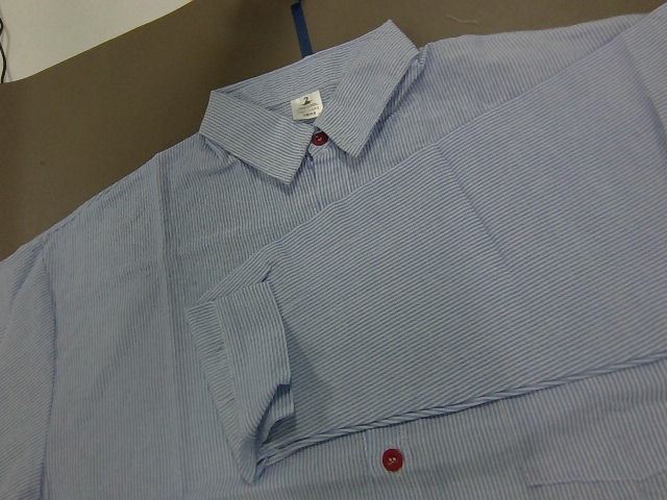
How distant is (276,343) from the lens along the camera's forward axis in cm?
33.5

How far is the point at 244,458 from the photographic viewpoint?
1.015 feet

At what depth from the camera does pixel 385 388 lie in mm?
311

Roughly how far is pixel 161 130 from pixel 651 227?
0.39m

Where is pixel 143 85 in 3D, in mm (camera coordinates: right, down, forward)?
(-184, -156, 462)

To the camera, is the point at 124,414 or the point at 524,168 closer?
the point at 524,168

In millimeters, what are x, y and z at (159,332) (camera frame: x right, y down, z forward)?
(-136, 66, 376)

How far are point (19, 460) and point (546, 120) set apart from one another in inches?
18.56

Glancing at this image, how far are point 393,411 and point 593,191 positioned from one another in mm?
193

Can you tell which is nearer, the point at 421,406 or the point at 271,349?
the point at 421,406

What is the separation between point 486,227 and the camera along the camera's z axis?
12.90 inches

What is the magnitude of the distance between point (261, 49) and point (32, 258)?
0.28 meters

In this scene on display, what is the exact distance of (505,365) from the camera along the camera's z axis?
0.966 ft

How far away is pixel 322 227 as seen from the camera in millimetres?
360

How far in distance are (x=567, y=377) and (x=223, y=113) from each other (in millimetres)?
327

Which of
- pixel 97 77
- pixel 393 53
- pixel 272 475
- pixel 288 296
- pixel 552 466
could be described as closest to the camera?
pixel 552 466

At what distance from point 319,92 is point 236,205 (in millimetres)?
117

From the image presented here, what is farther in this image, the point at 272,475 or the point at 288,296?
the point at 288,296

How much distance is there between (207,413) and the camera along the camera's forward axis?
34.4cm

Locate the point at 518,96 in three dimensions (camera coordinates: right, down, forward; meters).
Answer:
(0.133, -0.111, 0.350)

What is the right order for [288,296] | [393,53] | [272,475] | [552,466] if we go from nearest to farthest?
[552,466], [272,475], [288,296], [393,53]

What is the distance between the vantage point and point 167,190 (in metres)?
0.41

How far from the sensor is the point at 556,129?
33.4 cm
